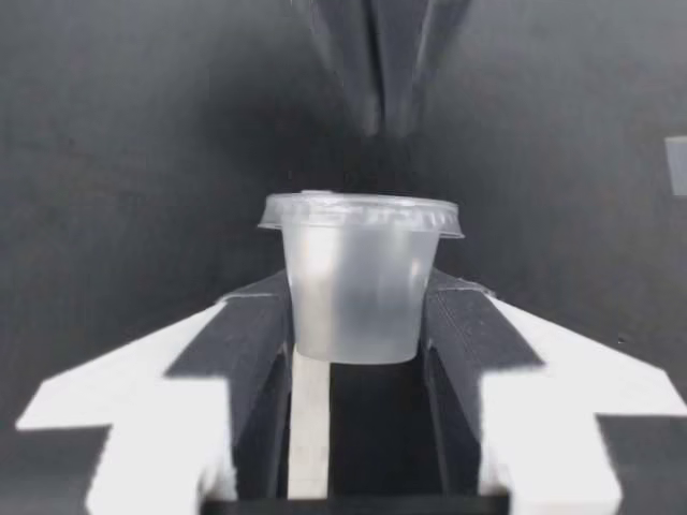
A straight line from the surface at [189, 72] to the surface at [550, 45] would be 10 cm long.
Measured from the camera, the farther of the surface at [189, 72] and the surface at [335, 435] is the surface at [189, 72].
The depth at the surface at [359, 168] is 18 cm.
From the surface at [335, 435] to the surface at [62, 32] it is 14 cm.
A string stretched from the surface at [561, 190] to the surface at [359, 168] would measure 6 cm.
